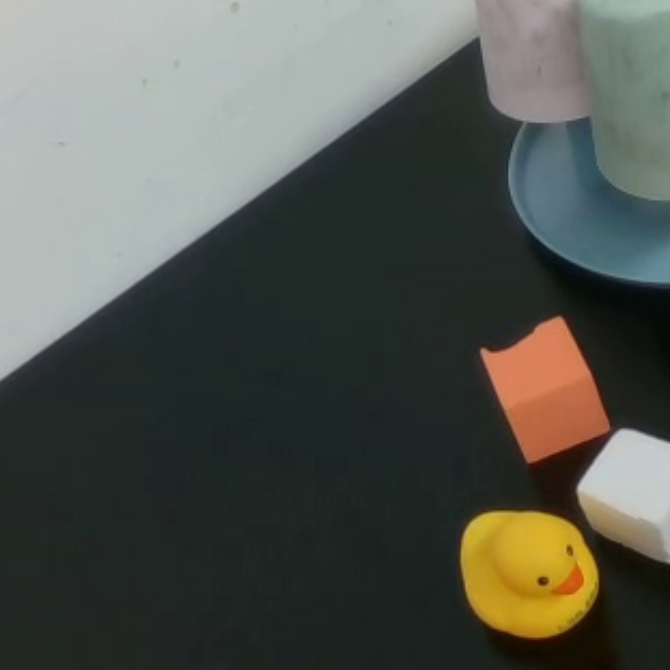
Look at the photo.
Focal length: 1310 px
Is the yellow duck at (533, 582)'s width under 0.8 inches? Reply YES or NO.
NO
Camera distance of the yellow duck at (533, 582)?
427 millimeters
